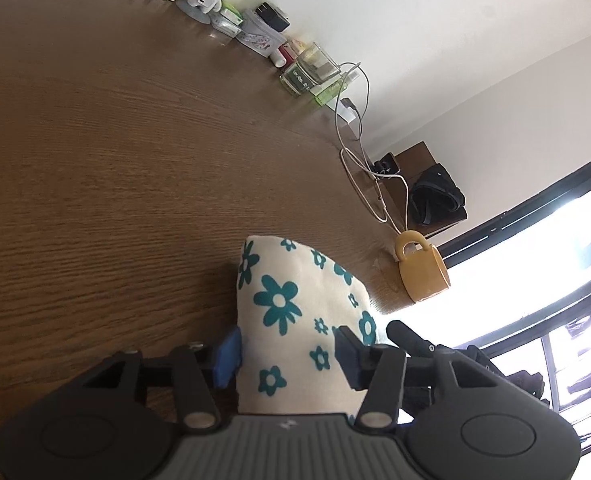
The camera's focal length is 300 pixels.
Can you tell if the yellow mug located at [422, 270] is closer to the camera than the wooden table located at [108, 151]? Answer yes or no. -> No.
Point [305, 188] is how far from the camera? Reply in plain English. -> The camera is 38.5 cm from point [305, 188].
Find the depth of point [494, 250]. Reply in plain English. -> Somewhere near 132.2 cm.
